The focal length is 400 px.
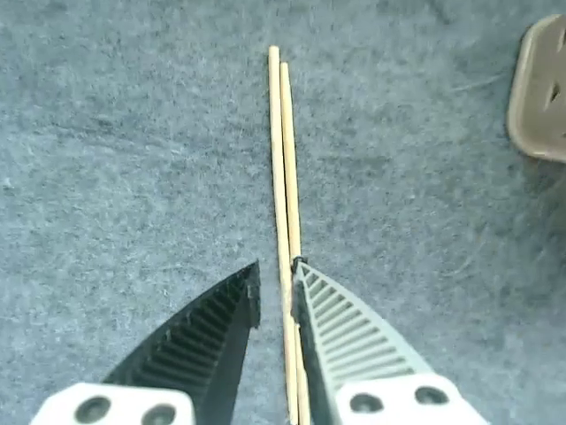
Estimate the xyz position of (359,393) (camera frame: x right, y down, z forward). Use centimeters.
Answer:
(1.4, 3.3, 7.4)

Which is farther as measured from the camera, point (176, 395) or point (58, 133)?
point (58, 133)

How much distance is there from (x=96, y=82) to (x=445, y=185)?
0.610ft

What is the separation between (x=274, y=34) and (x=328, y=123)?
0.053 meters

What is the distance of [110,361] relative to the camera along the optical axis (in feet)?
0.686

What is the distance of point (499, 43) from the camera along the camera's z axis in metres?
0.202

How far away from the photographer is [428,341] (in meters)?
0.206

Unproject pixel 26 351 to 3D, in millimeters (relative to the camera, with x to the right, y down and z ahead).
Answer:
(-135, 73, 210)

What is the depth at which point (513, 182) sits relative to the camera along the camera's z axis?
0.203 meters

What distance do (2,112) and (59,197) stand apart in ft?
0.174

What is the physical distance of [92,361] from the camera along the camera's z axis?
20.9 centimetres

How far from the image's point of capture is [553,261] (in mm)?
203

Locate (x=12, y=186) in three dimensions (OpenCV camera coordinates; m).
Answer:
(-0.141, -0.014, 0.209)

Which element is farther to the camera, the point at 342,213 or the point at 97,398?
the point at 342,213

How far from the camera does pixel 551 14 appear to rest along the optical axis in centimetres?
20.1

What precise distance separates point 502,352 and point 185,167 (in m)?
0.189

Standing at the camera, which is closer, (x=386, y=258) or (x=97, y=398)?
(x=97, y=398)

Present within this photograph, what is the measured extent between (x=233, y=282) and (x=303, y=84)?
124mm

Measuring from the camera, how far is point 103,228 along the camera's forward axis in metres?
0.209

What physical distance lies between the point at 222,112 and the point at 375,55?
83mm

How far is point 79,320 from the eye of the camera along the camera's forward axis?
0.209 meters
